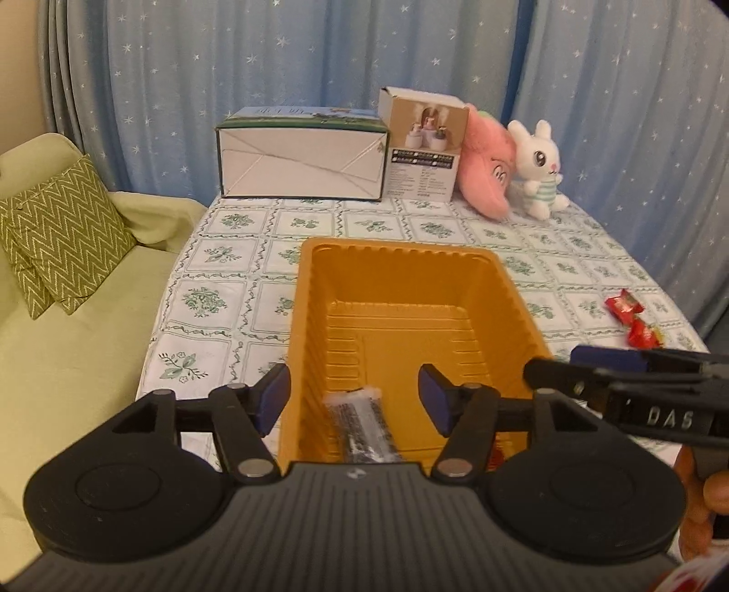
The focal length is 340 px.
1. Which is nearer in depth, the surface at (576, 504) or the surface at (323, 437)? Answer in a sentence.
Checking the surface at (576, 504) against the surface at (323, 437), the one with less depth is the surface at (576, 504).
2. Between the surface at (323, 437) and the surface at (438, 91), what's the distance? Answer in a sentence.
The segment joining the surface at (323, 437) and the surface at (438, 91) has a length of 79.6 centimetres.
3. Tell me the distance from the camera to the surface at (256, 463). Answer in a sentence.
From where the picture was taken, the surface at (256, 463) is about 6.1 centimetres away.
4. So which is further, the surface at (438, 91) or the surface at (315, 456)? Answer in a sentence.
Ranking the surface at (438, 91) and the surface at (315, 456) by depth, the farther comes out as the surface at (438, 91).
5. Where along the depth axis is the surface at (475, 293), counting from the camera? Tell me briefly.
The surface at (475, 293) sits 36.9 centimetres from the camera.
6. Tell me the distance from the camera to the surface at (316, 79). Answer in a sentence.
Looking through the camera, the surface at (316, 79) is about 75.7 centimetres away.
